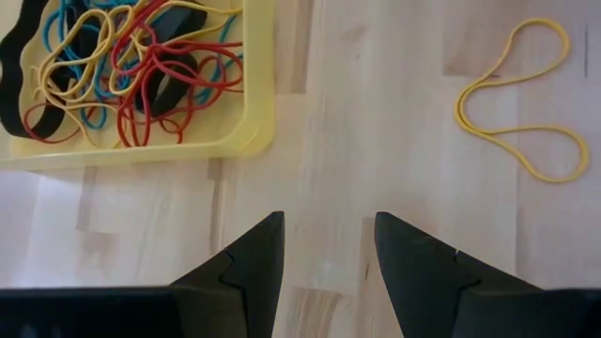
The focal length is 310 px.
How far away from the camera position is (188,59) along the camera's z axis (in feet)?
0.726

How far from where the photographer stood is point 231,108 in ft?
0.734

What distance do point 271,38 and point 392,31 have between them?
0.087m

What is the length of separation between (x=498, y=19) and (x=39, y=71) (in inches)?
13.58

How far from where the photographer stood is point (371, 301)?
19.1cm

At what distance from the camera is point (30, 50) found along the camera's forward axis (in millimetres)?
268

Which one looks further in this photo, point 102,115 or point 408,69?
point 102,115

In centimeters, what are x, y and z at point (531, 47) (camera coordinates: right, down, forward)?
(14.4, -7.8, 18.9)

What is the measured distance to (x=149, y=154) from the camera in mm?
217

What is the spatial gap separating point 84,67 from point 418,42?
251 millimetres

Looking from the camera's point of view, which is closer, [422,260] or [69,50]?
[422,260]

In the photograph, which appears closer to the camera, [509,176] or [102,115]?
[509,176]

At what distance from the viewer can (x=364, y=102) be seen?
20.6 centimetres

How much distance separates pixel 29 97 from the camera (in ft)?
0.861

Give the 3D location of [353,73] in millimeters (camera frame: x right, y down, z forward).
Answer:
(35, -68, 210)

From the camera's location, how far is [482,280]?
0.060m

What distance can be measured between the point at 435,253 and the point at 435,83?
15.8 centimetres
